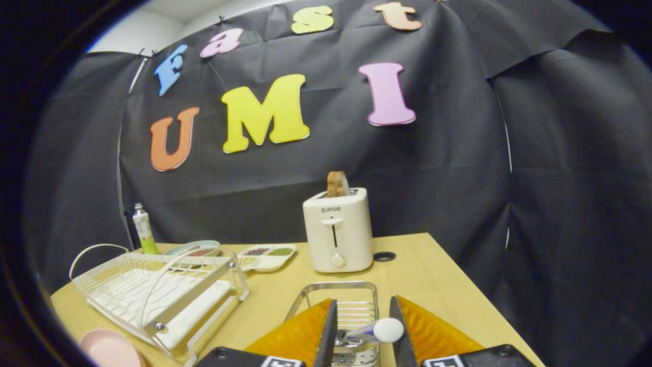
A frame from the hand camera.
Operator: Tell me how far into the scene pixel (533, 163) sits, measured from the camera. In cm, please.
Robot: 50.1 cm
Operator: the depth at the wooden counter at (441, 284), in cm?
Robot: 28.9 cm
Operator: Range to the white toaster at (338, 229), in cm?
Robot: 40.5 cm
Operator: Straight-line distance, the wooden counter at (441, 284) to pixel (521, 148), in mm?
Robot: 644 mm
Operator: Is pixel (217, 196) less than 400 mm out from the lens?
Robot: Nope
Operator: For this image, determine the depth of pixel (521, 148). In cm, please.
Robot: 55.3 cm
